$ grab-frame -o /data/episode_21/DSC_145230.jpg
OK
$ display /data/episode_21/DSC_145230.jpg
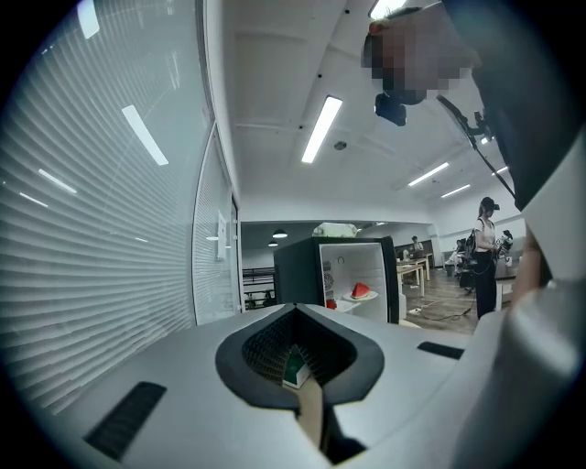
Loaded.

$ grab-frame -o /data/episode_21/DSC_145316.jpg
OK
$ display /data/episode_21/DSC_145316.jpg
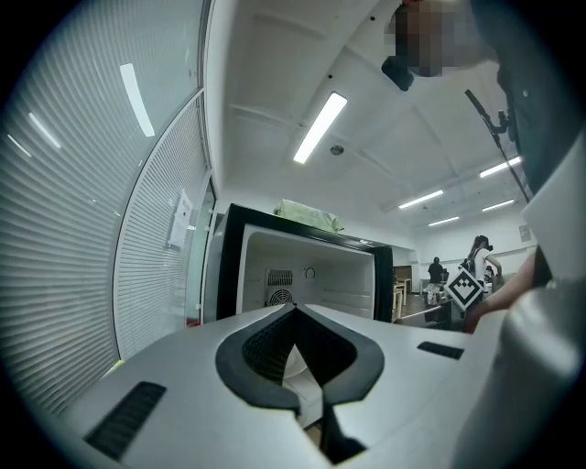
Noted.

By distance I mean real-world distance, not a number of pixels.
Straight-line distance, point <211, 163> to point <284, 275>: 1.9 meters.
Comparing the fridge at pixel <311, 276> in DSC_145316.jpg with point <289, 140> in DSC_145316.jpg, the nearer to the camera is the fridge at pixel <311, 276> in DSC_145316.jpg.
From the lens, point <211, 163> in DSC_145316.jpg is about 1.5 meters away.
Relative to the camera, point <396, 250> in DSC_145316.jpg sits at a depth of 4.9 meters.
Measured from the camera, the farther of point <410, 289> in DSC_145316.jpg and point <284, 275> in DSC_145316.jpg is point <410, 289> in DSC_145316.jpg.
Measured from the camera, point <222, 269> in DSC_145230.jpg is 1.4 meters away.
